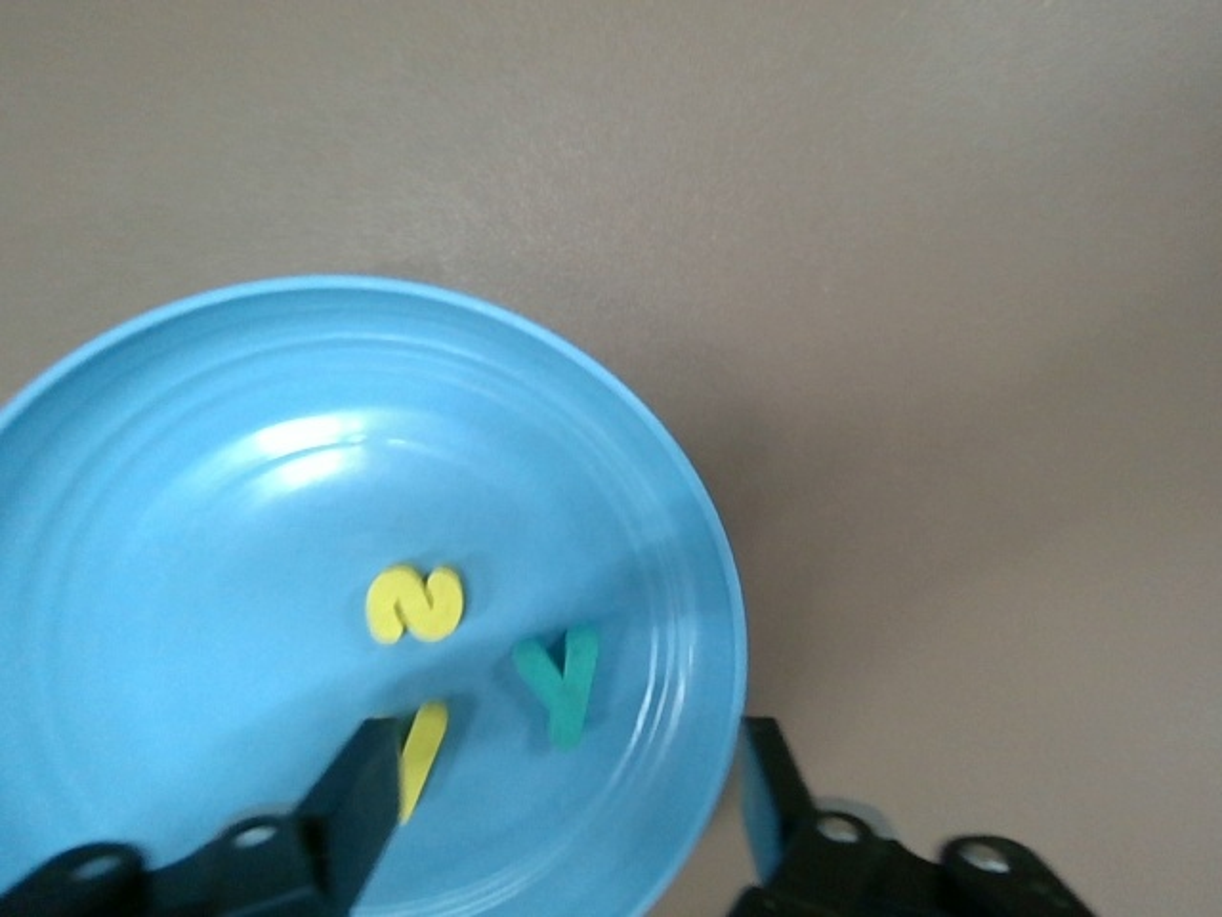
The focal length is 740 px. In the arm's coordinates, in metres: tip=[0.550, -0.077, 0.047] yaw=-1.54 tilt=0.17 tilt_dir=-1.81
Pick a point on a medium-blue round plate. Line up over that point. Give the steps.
Medium-blue round plate: pixel (174, 480)
Where the gripper would land: (556, 675)
Error right in the picture ~ -0.094 m
Error up in the picture ~ 0.057 m
Picture right, in the arm's axes = (cos(yaw), sin(yaw)) = (cos(-1.54), sin(-1.54)) = (0.031, -1.000)
Picture up, in the arm's axes = (-sin(yaw), cos(yaw)) = (1.000, 0.031)
Move = error right * picture right + error up * picture up = -0.094 * (0.031, -1.000) + 0.057 * (1.000, 0.031) = (0.054, 0.096) m
Goal = tip + move = (0.550, -0.077) + (0.054, 0.096) = (0.604, 0.019) m
Distance to move = sqrt(0.054**2 + 0.096**2) = 0.110 m
Lined up to begin with (within 0.02 m)? 0.110 >= 0.02, so no
